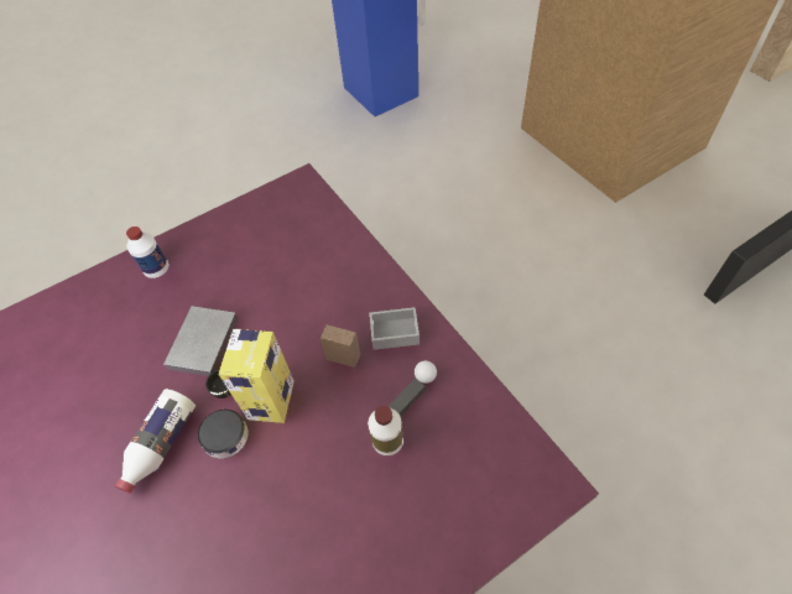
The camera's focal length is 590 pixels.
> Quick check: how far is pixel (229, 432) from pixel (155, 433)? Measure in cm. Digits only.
12.7
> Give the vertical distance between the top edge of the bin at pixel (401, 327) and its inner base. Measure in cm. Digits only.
3.1
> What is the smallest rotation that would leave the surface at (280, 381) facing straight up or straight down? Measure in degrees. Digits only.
90
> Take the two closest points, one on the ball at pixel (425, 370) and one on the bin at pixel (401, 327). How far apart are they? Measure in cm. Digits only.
5.3
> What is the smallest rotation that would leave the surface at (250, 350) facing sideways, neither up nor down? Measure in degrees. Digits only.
90
